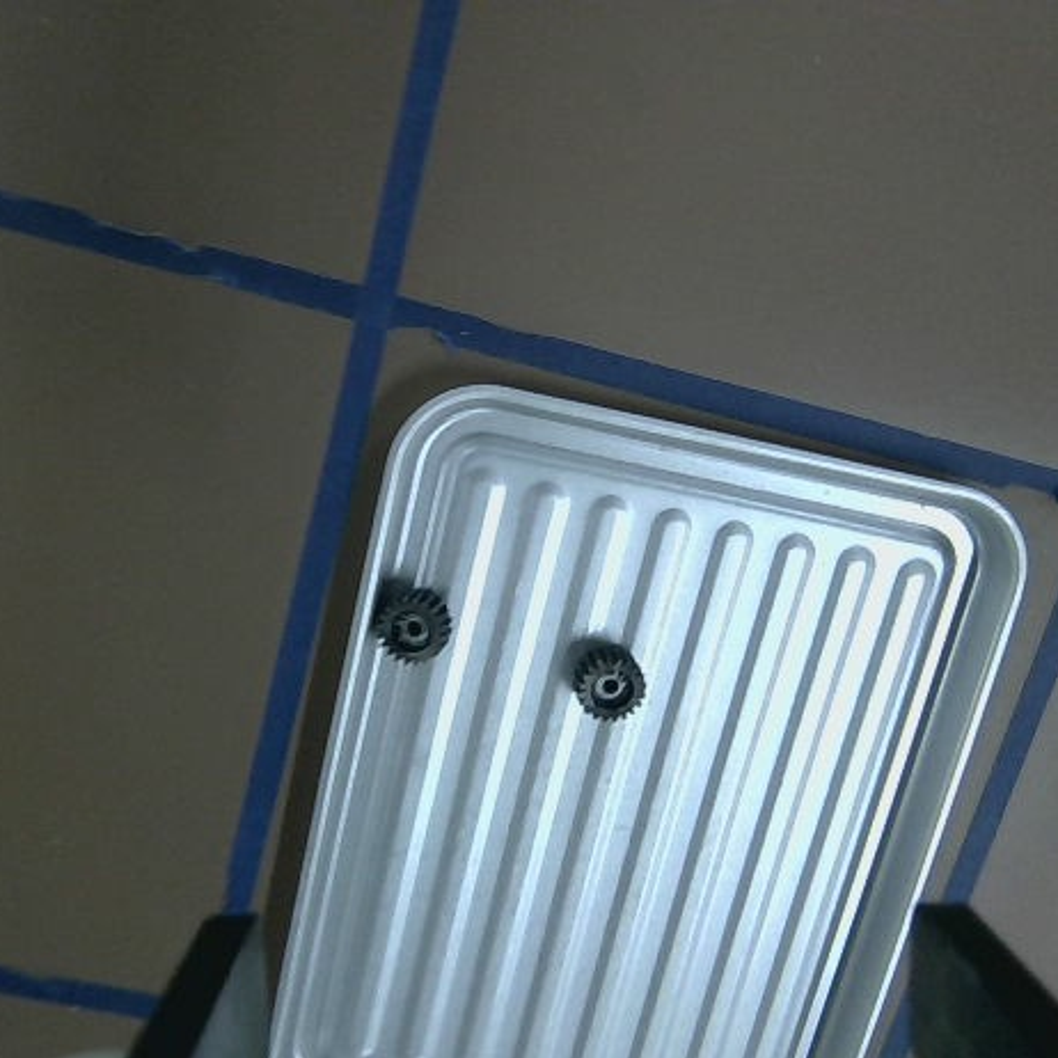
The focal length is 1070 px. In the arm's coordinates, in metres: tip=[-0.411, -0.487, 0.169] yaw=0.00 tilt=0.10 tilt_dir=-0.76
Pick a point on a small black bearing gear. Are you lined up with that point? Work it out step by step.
Small black bearing gear: at (605, 674)
Going straight down, the gripper lands at: (499, 636)
Offset right in the image ≈ 0.032 m
Offset up in the image ≈ -0.011 m
Image right, in the arm's axes = (cos(yaw), sin(yaw)) = (cos(0.00), sin(0.00)) = (1.000, 0.000)
Image up, in the arm's axes = (-sin(yaw), cos(yaw)) = (0.000, 1.000)
Move = offset right × image right + offset up × image up = 0.032 × (1.000, 0.000) + (-0.011) × (0.000, 1.000) = (0.032, -0.011) m
Target = tip + move = (-0.411, -0.487) + (0.032, -0.011) = (-0.379, -0.498) m
Distance to move = √(0.032² + (-0.011)²) = 0.034 m
Lined up (within 0.02 m)? 0.034 ≥ 0.02, so no
